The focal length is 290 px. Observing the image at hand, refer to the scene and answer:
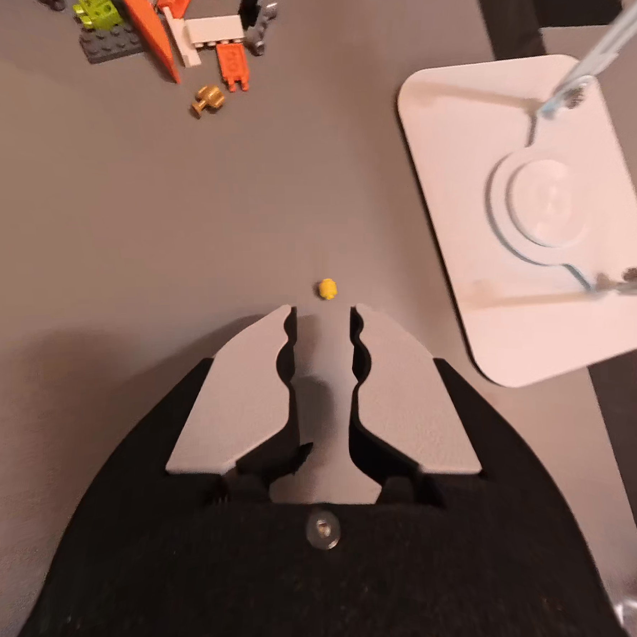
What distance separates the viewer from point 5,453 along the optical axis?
14.6 centimetres

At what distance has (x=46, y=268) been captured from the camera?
160 millimetres

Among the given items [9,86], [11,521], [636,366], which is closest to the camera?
[11,521]

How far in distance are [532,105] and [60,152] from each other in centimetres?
31.4

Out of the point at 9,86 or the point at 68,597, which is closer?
the point at 68,597

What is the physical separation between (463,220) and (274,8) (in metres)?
0.185

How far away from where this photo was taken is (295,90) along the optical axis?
0.195 m

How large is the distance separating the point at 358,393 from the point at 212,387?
42 mm

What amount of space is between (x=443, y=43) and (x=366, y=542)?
0.304 meters

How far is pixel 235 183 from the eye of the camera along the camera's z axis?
0.181 m

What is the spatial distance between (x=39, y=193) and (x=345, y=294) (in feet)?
0.594

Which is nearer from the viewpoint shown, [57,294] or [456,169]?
[57,294]

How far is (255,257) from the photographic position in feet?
0.581

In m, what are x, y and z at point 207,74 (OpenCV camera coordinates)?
(-0.070, -0.153, 0.188)

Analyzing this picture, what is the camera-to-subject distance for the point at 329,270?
182 mm

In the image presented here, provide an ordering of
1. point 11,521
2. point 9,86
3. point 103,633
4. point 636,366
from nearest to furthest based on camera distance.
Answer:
point 103,633, point 11,521, point 9,86, point 636,366

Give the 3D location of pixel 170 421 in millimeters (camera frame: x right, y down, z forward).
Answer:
(-38, 26, 73)

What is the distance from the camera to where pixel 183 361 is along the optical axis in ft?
0.536

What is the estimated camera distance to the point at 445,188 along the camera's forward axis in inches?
7.75

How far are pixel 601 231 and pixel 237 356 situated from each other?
266 mm

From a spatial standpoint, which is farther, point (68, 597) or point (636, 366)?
point (636, 366)

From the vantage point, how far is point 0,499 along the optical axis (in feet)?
0.469

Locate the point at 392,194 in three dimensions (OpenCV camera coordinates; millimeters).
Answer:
(50, -83, 195)
